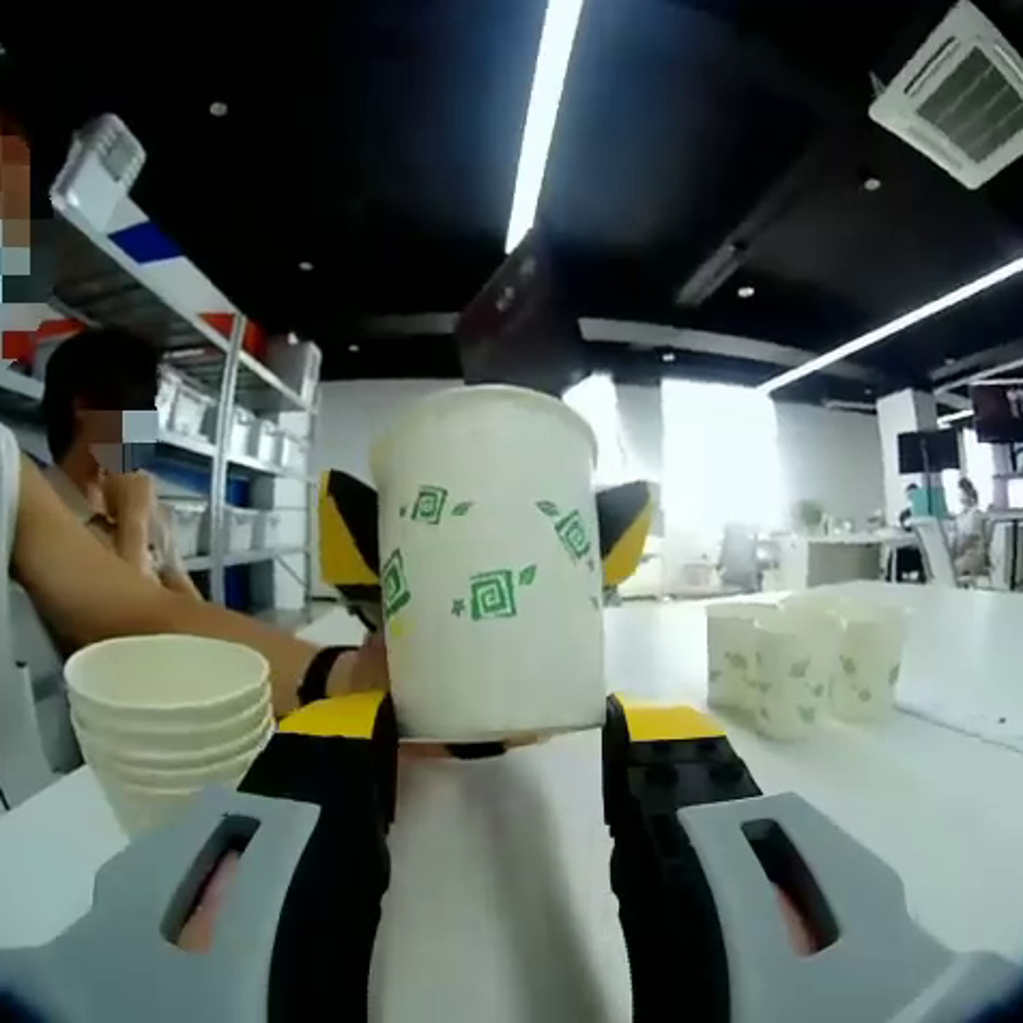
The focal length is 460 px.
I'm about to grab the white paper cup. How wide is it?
Approximately 0.055m.
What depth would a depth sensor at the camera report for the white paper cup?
Approximately 0.102m.
